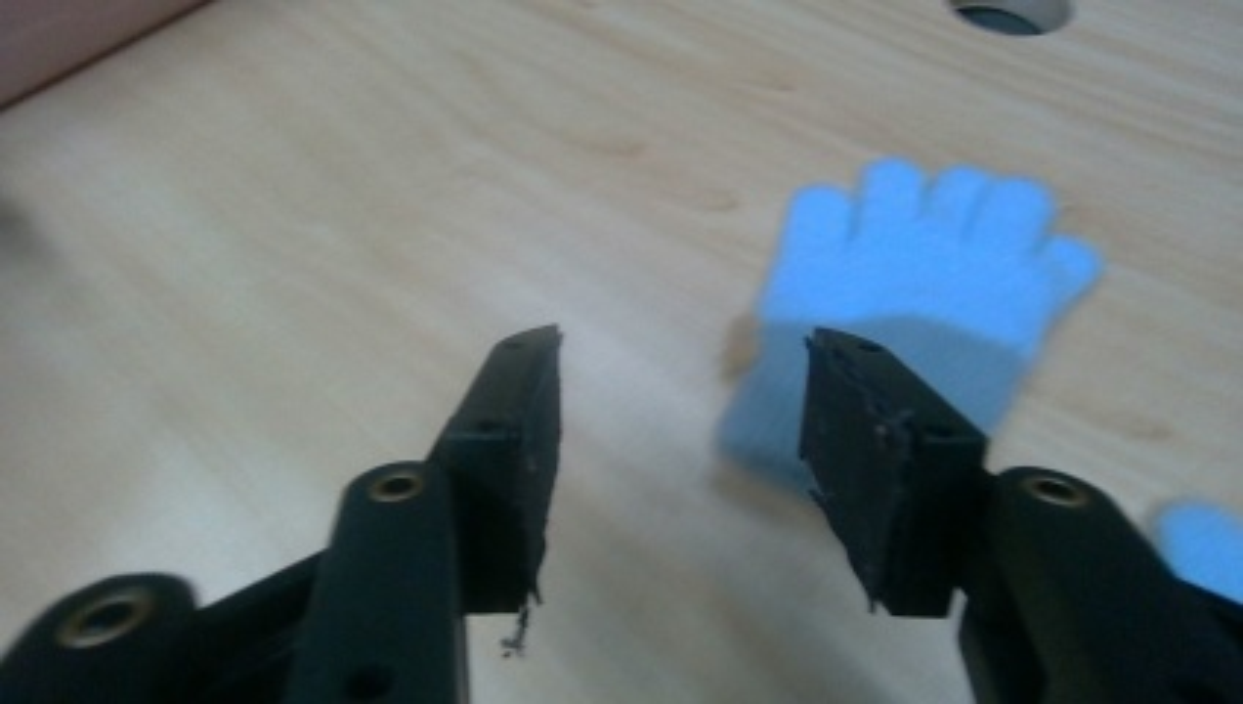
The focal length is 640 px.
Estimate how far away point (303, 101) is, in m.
0.25
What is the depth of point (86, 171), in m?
0.24
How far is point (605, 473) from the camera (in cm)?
16.7
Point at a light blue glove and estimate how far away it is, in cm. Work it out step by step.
Position in the image: (919, 315)
Endpoints: (765, 286), (1024, 372)
Apparent size = sqrt((1024 - 765)^2 + (372 - 286)^2) = 273 px
Actual size ≈ 7.1 cm
Distance from the camera = focal length * actual size / apparent size = 640 * 7.1 / 273 = 16.6 cm
